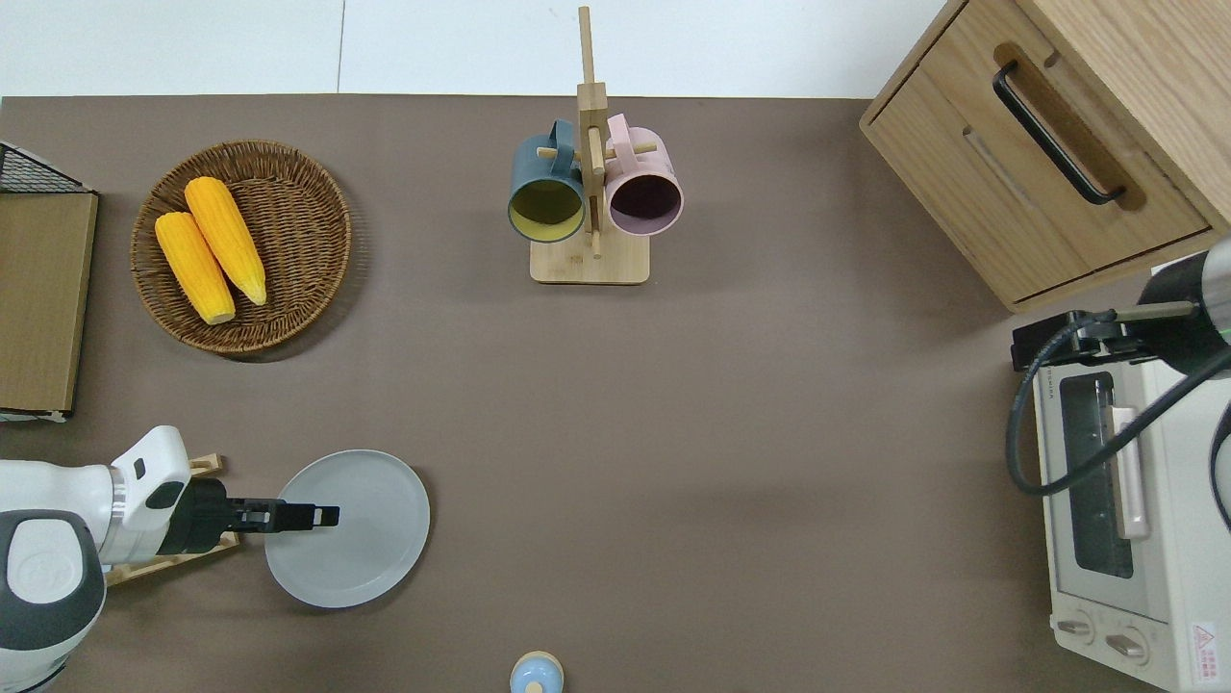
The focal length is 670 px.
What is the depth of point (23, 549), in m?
0.489
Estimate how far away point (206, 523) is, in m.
0.636
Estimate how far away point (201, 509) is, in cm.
63.5
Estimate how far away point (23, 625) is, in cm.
46.6
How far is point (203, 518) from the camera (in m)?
0.634
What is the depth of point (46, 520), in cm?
51.5
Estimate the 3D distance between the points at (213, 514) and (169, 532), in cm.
3.7
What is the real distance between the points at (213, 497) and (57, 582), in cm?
16.1
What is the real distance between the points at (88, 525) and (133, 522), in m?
0.030
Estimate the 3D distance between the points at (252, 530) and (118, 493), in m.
0.136
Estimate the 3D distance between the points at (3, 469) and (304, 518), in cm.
24.8
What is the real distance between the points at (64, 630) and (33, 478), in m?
0.133
